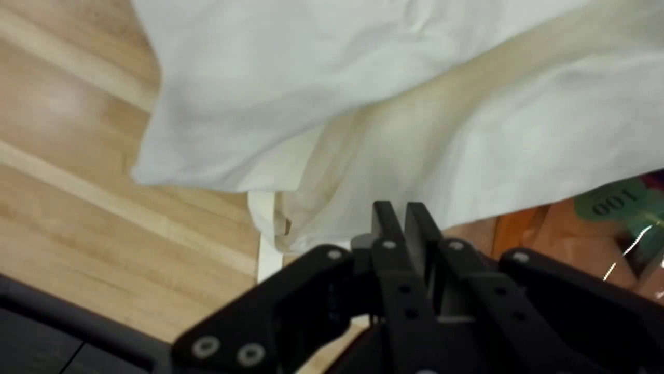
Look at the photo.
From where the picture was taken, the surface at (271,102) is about 178 millimeters away.
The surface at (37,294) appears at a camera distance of 1936 millimeters.
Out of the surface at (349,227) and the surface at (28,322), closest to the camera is the surface at (349,227).
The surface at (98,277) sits 449 millimeters from the camera.
